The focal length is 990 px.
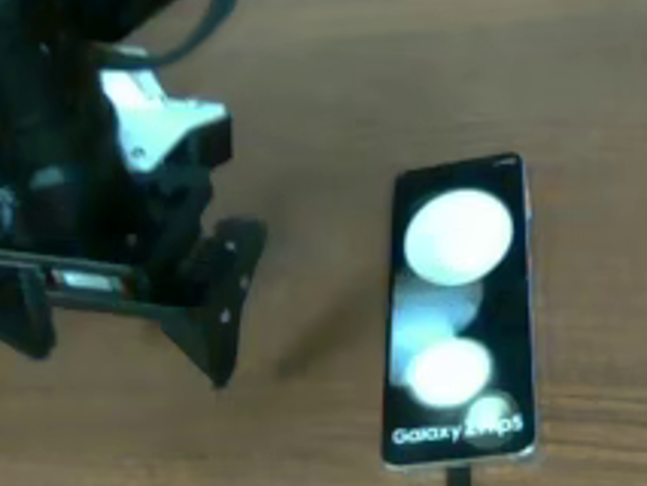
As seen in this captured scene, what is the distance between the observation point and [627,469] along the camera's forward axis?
15.83 inches

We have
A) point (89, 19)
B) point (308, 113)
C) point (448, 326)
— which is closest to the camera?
point (89, 19)

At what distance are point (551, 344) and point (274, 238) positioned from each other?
17.3cm

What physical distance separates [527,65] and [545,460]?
0.238 metres

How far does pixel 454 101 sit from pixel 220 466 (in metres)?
0.235

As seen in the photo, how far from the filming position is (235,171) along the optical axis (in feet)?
1.943

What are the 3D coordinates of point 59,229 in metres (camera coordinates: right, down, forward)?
(-0.098, -0.006, 0.400)

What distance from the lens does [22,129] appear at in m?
0.373

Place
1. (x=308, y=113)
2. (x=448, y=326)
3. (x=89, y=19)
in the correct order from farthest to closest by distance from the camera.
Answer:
1. (x=308, y=113)
2. (x=448, y=326)
3. (x=89, y=19)

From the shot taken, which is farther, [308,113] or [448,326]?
[308,113]

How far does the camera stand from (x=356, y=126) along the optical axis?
577 millimetres

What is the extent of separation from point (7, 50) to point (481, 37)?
307mm

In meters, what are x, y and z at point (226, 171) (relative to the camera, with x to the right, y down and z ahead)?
(-0.054, -0.042, 0.596)

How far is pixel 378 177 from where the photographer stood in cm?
54.7

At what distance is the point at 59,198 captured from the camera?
0.392m

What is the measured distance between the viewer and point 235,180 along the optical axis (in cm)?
58.9

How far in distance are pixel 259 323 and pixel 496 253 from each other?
0.129 metres

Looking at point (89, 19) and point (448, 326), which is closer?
point (89, 19)

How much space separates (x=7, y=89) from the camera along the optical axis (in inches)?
14.25

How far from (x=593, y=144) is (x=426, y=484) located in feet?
0.647

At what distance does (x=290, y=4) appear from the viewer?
664mm

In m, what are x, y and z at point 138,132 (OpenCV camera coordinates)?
(-0.074, -0.046, 0.426)
